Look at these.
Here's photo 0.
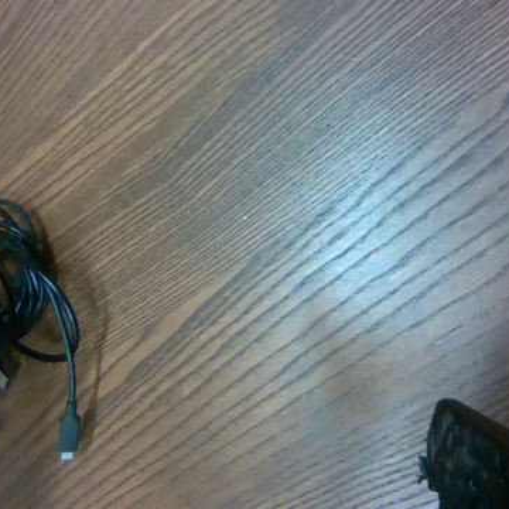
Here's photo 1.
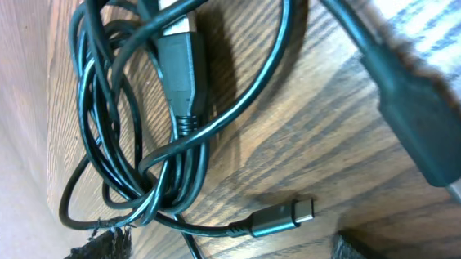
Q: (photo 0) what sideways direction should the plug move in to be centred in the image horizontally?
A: right
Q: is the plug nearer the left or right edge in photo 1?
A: right
